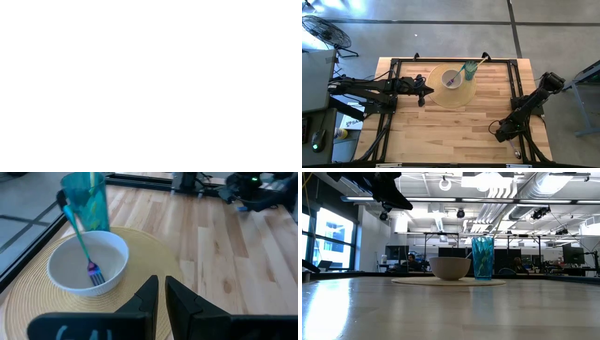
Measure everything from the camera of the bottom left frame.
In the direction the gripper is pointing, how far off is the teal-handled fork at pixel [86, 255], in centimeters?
approx. 21.7 cm
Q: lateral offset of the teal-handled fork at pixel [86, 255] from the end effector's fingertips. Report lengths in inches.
6.0 in to the left
